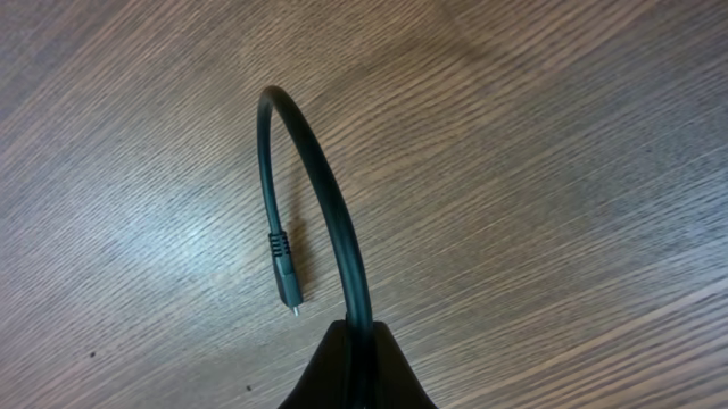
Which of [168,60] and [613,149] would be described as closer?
[613,149]

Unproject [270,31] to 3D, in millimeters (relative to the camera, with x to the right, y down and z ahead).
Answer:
(-44, -84, 179)

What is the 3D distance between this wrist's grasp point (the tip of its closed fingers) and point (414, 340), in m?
0.111

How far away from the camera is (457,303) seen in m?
0.188

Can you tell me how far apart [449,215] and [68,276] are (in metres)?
0.230

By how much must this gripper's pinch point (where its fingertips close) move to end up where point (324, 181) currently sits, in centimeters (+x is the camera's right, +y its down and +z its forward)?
(-0.8, -4.0, -1.0)

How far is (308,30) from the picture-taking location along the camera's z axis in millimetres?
176

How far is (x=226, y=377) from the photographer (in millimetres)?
218

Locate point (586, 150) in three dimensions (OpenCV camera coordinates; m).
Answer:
(0.102, -0.024, 0.166)

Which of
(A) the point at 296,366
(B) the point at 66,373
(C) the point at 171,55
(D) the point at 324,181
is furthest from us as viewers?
(B) the point at 66,373

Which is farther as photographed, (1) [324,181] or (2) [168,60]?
(2) [168,60]

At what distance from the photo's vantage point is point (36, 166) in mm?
213

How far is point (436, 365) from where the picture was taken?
196 mm

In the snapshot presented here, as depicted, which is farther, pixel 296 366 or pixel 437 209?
pixel 296 366

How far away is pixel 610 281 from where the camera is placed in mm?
174

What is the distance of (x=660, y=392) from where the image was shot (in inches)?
7.07

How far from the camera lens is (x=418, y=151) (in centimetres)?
17.8

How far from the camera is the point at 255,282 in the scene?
8.02 inches

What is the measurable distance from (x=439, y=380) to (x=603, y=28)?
185mm

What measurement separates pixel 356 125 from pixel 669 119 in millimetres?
138

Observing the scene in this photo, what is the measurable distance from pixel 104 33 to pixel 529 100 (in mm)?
218

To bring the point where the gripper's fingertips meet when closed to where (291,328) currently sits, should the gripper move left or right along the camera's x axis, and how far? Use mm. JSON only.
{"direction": "left", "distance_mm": 38}

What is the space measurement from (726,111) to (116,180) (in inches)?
11.72

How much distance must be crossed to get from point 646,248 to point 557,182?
5.1 cm

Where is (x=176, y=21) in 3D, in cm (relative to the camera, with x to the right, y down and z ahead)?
(-9.3, -9.3, 18.5)

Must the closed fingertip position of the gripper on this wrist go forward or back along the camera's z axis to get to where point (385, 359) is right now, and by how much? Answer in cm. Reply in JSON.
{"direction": "back", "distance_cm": 2.5}

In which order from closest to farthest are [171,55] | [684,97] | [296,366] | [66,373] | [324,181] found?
1. [324,181]
2. [684,97]
3. [171,55]
4. [296,366]
5. [66,373]
